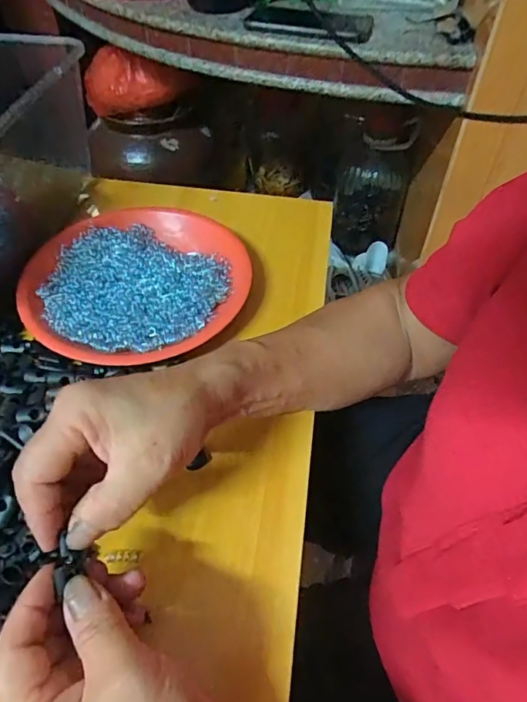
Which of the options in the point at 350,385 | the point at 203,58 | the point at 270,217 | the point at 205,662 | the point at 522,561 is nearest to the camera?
the point at 522,561

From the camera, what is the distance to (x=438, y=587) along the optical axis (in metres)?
0.257

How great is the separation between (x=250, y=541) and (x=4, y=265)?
299 millimetres

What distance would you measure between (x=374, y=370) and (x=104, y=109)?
36.22 inches

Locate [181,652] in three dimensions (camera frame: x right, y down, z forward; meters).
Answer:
(-0.045, 0.165, 0.272)

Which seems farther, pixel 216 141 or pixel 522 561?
pixel 216 141

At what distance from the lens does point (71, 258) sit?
432mm

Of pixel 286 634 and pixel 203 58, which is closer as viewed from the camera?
pixel 286 634

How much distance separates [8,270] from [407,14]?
2.221 ft

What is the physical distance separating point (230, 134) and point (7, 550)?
1.072 metres

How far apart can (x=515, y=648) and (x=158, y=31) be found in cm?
83.2

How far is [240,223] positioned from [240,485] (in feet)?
0.983

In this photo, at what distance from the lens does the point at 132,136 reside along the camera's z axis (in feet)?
3.348

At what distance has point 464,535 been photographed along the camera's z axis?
0.813ft

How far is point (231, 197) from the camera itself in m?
0.548

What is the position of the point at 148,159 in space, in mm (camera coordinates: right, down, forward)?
(-257, -429, 1063)

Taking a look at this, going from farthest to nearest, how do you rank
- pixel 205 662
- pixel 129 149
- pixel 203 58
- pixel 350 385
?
1. pixel 129 149
2. pixel 203 58
3. pixel 350 385
4. pixel 205 662

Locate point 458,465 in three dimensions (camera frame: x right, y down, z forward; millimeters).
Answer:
(107, 62, 265)

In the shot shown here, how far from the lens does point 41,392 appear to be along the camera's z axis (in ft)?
1.191

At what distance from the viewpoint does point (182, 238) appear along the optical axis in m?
0.473

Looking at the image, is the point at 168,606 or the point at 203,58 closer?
the point at 168,606

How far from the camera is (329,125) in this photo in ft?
3.925

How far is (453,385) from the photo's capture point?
27.7 centimetres
